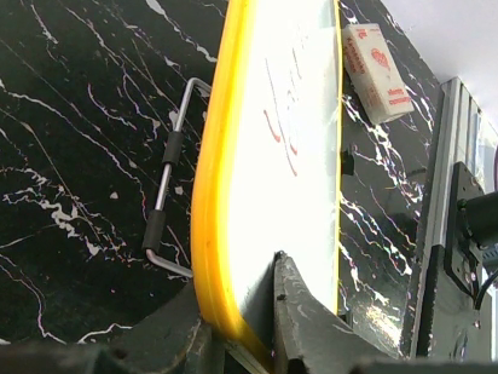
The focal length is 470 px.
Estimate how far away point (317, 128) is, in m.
0.241
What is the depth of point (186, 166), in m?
0.330
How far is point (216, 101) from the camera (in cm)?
9.8
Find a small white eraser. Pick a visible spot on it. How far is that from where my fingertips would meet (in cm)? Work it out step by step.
Where the fingertips would meet: pixel (244, 269), depth: about 14.9 cm
Small white eraser: pixel (368, 61), depth: about 52.4 cm
Ahead = object depth - fingertip depth = 52.4 - 14.9 = 37.5 cm
Right of the fingertips: about 13.3 cm
Down from the fingertips: about -18.3 cm
Total distance = sqrt(ahead^2 + right^2 + down^2) = sqrt(37.5^2 + 13.3^2 + (-18.3)^2) = 43.8 cm
